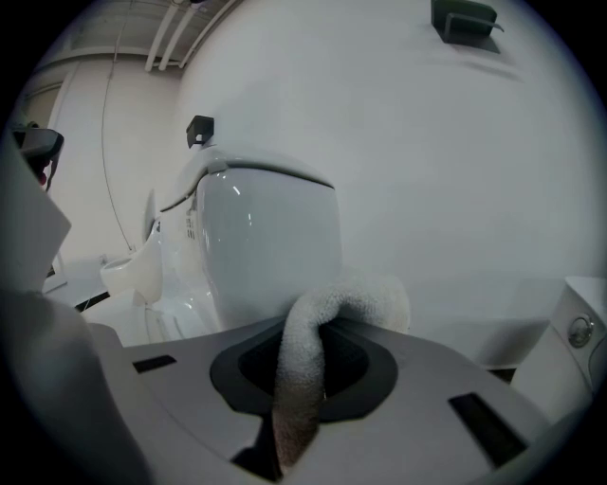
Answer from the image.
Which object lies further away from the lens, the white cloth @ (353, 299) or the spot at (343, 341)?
the white cloth @ (353, 299)
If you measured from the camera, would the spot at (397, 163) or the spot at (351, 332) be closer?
the spot at (351, 332)
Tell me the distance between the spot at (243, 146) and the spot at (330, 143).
37.8cm
